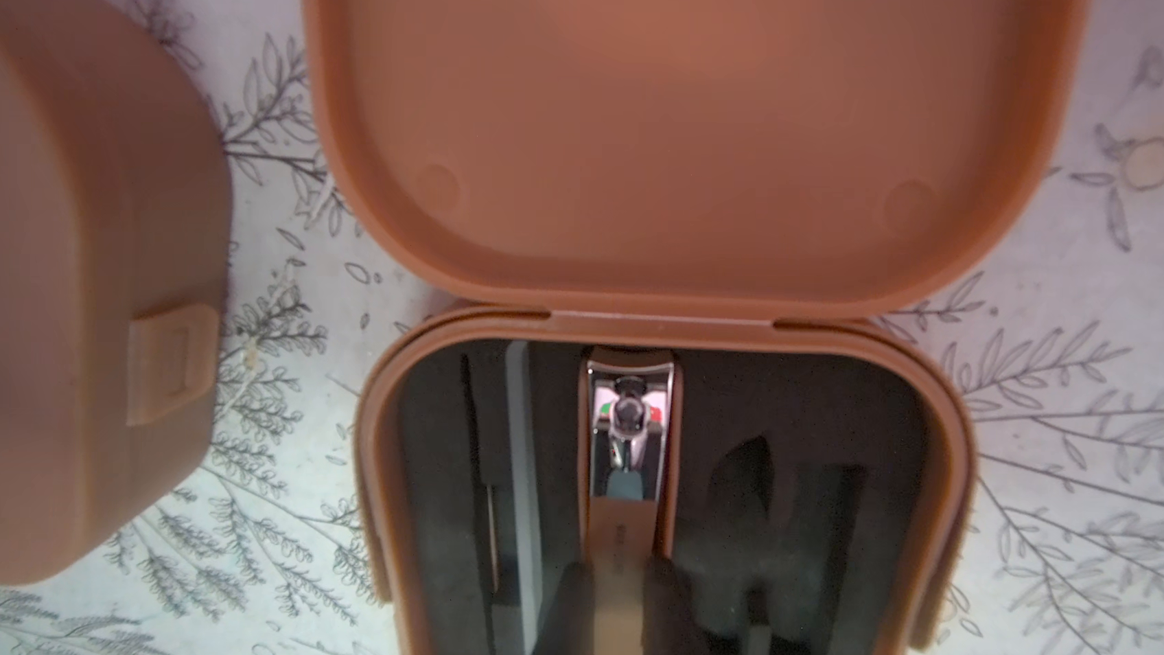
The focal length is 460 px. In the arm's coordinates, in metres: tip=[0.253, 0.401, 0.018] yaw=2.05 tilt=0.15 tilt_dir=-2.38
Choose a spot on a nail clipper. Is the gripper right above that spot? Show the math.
Nail clipper: at (631, 424)
Going straight down, the gripper lands at: (619, 592)
Offset right in the picture ≈ 0.002 m
Offset up in the picture ≈ 0.037 m
Picture right, in the arm's axes = (cos(yaw), sin(yaw)) = (cos(2.05), sin(2.05)) = (-0.461, 0.887)
Picture up, in the arm's axes = (-sin(yaw), cos(yaw)) = (-0.887, -0.461)
Move = offset right × picture right + offset up × picture up = 0.002 × (-0.461, 0.887) + 0.037 × (-0.887, -0.461) = (-0.034, -0.015) m
Target = tip + move = (0.253, 0.401) + (-0.034, -0.015) = (0.219, 0.386) m
Distance to move = √((-0.034)² + (-0.015)²) = 0.037 m
Lined up (within 0.02 m)? 0.037 ≥ 0.02, so no
